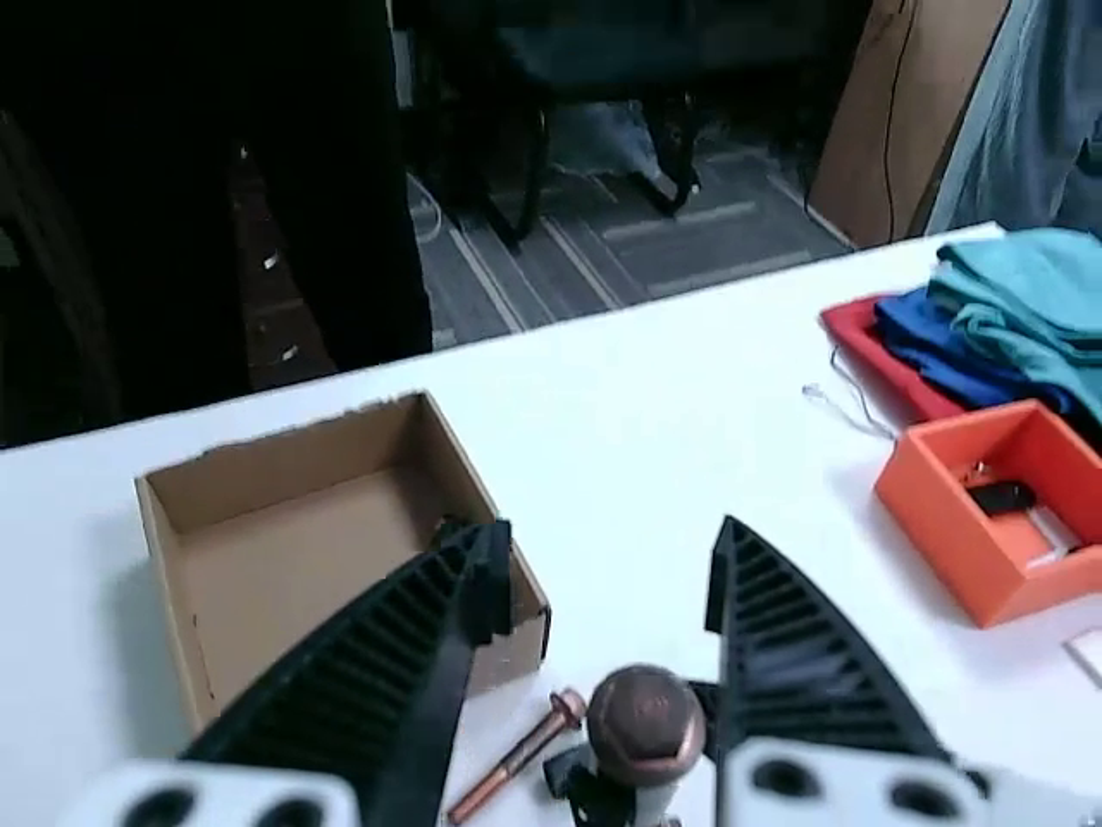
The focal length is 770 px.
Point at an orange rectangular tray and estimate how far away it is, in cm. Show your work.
Location: (930, 526)
Edges: (968, 413), (1032, 612)
Span in pixels = √((1032 − 968)² + (612 − 413)²) = 209 px
Real span ≈ 11.6 cm
Distance from the camera = focal length × real span ÷ span in pixels = 770 × 11.6 ÷ 209 = 42.7 cm
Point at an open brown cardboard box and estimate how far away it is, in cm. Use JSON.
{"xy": [293, 464], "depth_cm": 43.7}
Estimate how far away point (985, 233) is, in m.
0.71
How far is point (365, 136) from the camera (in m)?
0.94
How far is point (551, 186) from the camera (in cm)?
218.4
